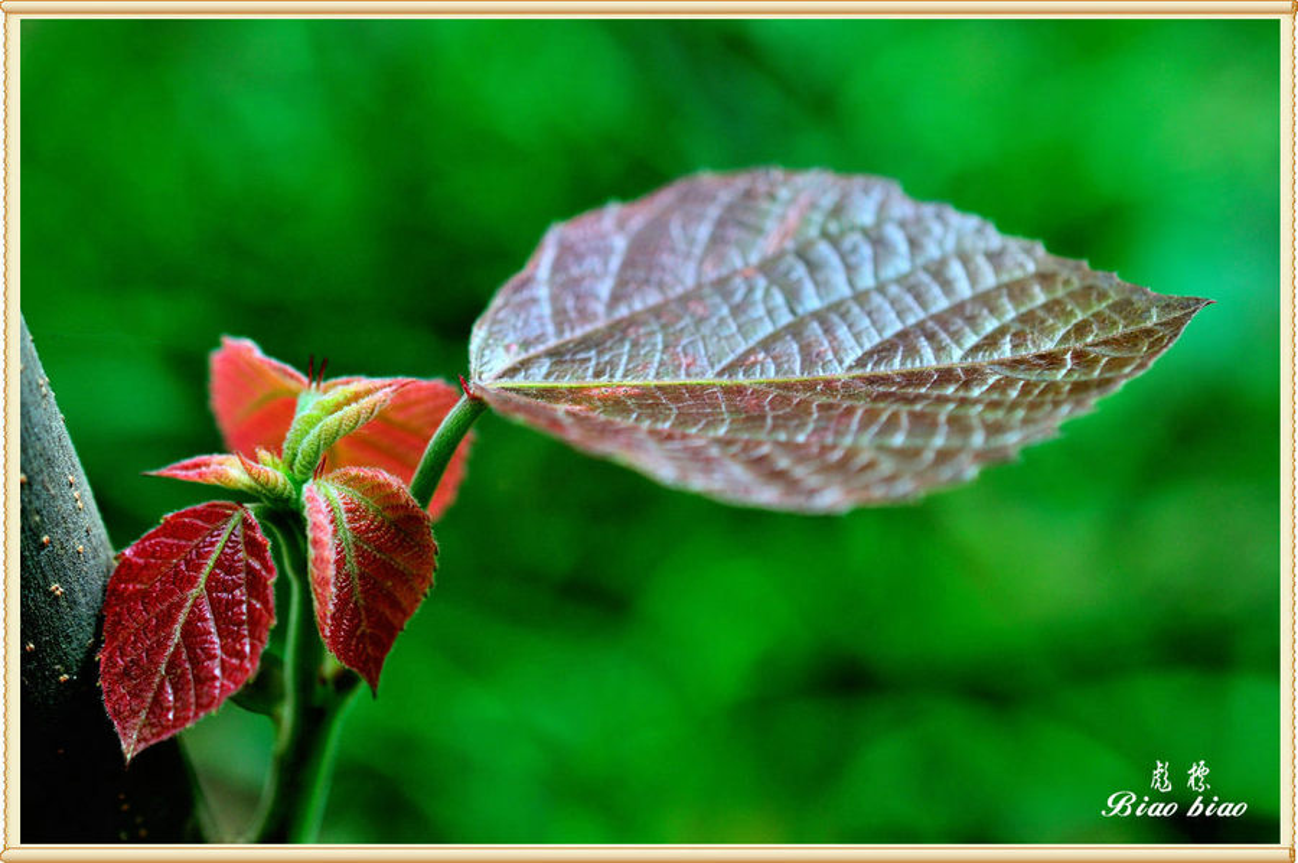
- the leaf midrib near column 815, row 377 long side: 2.9 in
